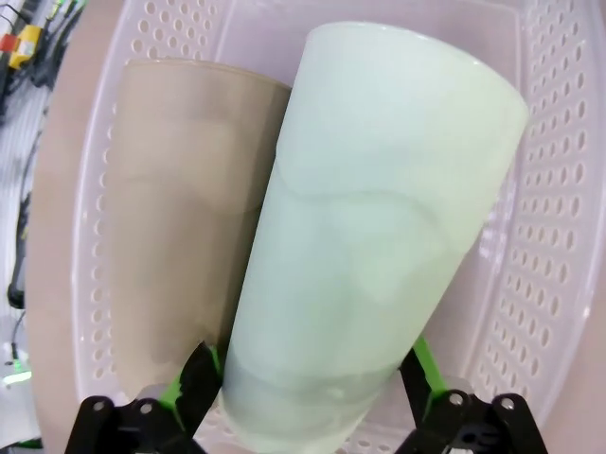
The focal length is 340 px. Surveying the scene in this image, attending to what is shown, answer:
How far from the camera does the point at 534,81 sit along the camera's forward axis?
13.7cm

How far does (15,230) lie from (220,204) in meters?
0.64

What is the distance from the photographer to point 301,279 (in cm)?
9.3

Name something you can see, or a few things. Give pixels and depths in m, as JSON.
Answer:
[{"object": "mint-green cup", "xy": [368, 236], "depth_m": 0.084}]

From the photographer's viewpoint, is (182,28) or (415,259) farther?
(182,28)

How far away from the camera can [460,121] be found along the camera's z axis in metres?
0.07

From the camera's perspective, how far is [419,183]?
7.7cm

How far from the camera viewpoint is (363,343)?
97mm

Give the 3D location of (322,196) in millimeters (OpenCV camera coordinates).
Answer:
(4, -11, 85)

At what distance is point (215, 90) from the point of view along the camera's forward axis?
0.327ft

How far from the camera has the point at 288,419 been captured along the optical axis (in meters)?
0.11

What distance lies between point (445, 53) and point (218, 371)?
13.0 cm

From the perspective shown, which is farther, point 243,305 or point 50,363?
point 50,363

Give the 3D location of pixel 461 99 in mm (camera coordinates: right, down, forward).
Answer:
(36, -32, 69)

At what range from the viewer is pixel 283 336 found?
0.329 ft

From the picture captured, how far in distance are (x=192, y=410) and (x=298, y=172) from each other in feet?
0.26

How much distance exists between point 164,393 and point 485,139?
113mm

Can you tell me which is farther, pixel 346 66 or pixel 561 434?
pixel 561 434
